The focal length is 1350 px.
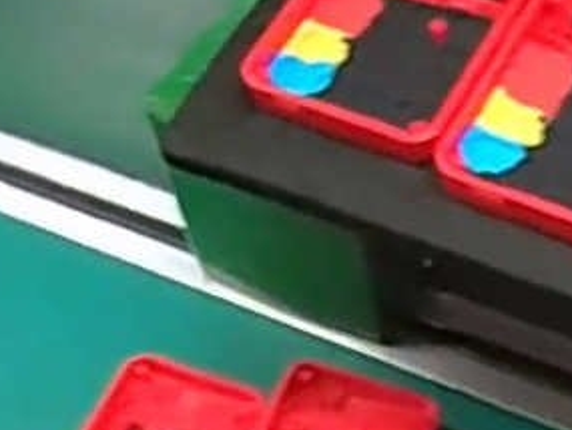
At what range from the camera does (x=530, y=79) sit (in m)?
0.366

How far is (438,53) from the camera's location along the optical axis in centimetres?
37.0

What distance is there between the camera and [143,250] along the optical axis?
2.001ft

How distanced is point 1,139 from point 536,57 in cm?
36.7

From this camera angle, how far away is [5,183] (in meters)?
0.648

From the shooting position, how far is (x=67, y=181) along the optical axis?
25.36 inches

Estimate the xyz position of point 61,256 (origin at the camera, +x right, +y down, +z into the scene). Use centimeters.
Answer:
(-10.0, 1.8, 61.1)

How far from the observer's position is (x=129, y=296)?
0.601 m

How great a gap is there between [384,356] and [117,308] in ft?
0.417

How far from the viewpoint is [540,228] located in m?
0.334

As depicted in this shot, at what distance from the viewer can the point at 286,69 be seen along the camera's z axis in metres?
0.380

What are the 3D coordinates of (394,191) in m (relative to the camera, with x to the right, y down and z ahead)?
(0.029, -0.006, 0.354)

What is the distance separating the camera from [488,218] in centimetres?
34.1

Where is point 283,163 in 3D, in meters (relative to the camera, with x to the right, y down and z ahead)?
(0.000, -0.014, 0.367)

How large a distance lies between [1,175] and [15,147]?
0.060ft

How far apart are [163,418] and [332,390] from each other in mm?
66
